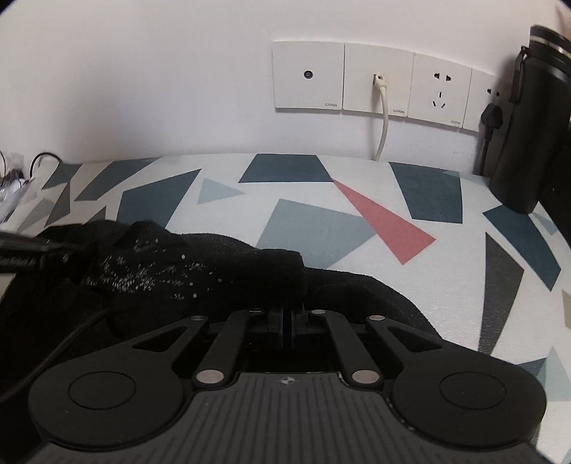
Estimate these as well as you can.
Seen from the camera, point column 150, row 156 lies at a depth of 36.5 centimeters.
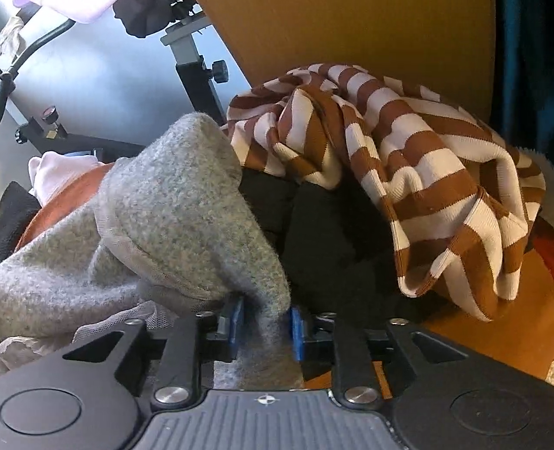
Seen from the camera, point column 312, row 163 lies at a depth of 22.5 centimeters.
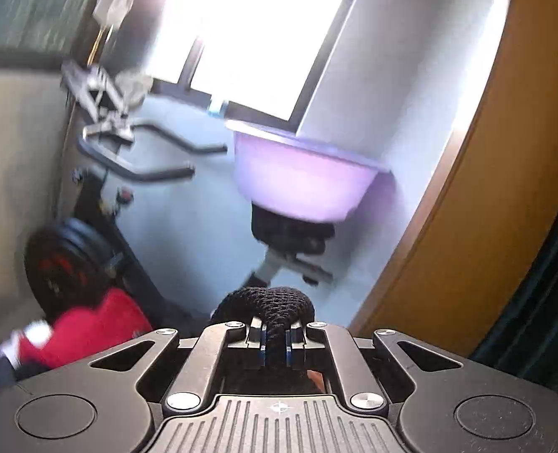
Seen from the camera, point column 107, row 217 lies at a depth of 92.8 centimeters.
